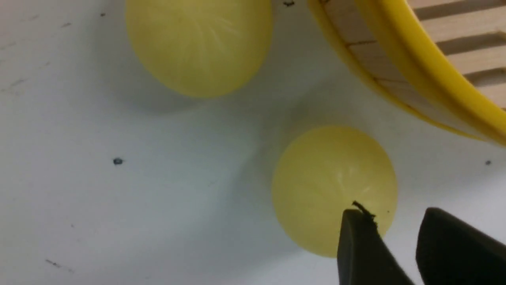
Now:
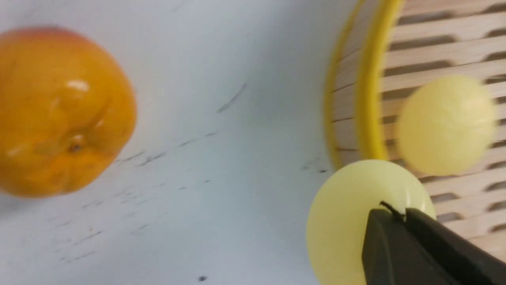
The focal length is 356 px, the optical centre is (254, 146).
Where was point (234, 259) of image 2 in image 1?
[168, 137]
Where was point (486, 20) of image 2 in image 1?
out of view
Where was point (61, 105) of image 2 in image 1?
out of view
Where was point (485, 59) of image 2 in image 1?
out of view
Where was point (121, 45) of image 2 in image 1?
out of view
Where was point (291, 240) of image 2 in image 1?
[253, 113]
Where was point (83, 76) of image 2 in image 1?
out of view
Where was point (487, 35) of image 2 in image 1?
out of view
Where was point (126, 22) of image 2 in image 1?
out of view
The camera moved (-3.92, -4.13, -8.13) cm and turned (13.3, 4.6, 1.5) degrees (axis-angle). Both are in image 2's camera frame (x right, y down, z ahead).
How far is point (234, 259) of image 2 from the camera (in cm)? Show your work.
Match in image 1: (168, 137)
Lens distortion: small
Without the rotation = (168, 137) rotated by (-13.3, -4.6, -1.5) degrees = (136, 224)
Parallax in x = 136 - 234 = -98 px
Pixels from centre = 136 - 254 = -118 px
Depth = (focal length × move right - pixels from centre × move ahead) / parallax = (356 × (-3.92) - (-118) × (-8.13)) / (-98) = (-1395.52 - 959.34) / (-98) = -2354.86 / (-98) = 24.0 cm
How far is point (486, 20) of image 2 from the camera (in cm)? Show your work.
Match in image 1: out of view, so can't triangulate
Depth by eye ≈ 20.7 cm
